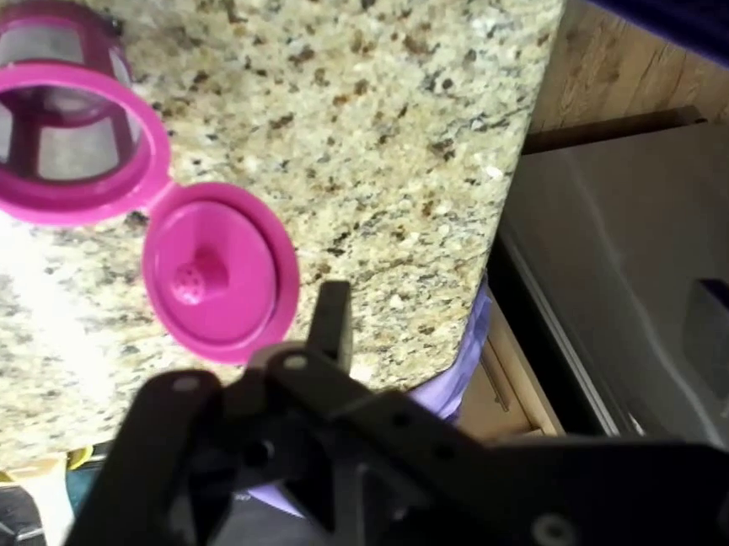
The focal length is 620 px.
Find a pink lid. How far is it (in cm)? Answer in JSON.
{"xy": [221, 262], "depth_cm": 16.7}
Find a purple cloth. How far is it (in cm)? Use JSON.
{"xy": [438, 395], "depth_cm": 48.0}
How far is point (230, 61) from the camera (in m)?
0.207
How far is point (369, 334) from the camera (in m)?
0.381
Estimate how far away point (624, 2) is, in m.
0.269
